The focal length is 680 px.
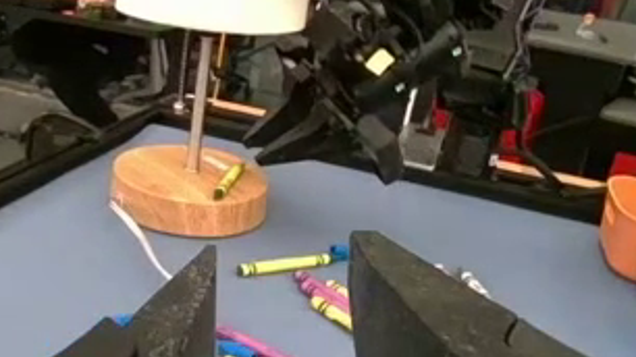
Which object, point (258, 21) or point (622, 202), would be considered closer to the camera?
point (258, 21)

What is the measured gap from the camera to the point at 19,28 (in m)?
2.273

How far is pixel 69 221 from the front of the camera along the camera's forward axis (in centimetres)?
52.4

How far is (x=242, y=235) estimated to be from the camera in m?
0.561

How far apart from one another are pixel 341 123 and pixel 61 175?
0.871ft

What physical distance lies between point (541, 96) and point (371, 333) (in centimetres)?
103.6

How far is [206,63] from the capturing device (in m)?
0.549

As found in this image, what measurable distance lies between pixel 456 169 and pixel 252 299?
37.0 centimetres

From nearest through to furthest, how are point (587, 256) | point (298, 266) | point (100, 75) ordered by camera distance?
point (298, 266) < point (587, 256) < point (100, 75)

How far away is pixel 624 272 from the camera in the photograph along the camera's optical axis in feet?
2.036

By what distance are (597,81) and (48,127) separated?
792 mm

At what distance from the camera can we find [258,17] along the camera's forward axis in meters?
0.482

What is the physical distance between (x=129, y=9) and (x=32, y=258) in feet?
0.653

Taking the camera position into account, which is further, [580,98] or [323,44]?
[580,98]

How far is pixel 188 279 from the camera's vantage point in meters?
0.086

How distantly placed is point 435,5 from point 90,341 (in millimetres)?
532

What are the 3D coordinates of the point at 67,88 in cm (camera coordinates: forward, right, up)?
(242.5, -94.9, 34.2)

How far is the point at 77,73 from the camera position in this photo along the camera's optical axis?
2.438m

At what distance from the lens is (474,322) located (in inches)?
3.05

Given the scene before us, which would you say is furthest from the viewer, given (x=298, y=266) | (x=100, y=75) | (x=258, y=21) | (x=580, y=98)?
(x=100, y=75)

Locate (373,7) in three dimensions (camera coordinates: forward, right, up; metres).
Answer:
(0.550, 0.042, 0.138)

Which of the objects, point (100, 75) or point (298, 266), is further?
point (100, 75)

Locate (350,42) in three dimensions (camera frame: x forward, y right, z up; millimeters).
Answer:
(533, 23, 107)
